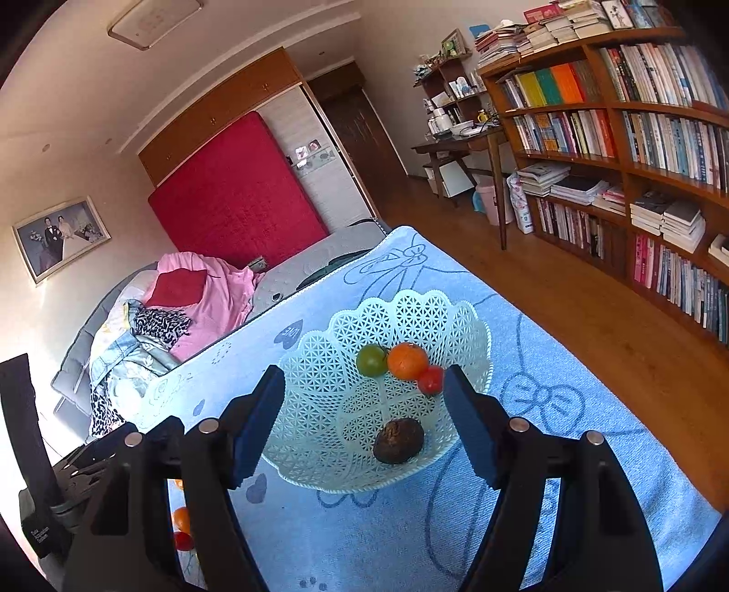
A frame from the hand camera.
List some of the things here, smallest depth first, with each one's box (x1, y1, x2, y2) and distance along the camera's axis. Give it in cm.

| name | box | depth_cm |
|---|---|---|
| dark brown round fruit | [373, 418, 424, 464] | 18.1 |
| red tomato | [417, 365, 444, 397] | 22.5 |
| light blue plastic basket | [263, 290, 493, 493] | 24.6 |
| orange fruit | [387, 342, 429, 381] | 24.8 |
| green fruit | [356, 344, 388, 378] | 27.6 |
| wooden desk | [412, 127, 507, 250] | 131.6 |
| pink blanket | [158, 252, 262, 362] | 171.1 |
| red mattress | [149, 112, 329, 268] | 282.1 |

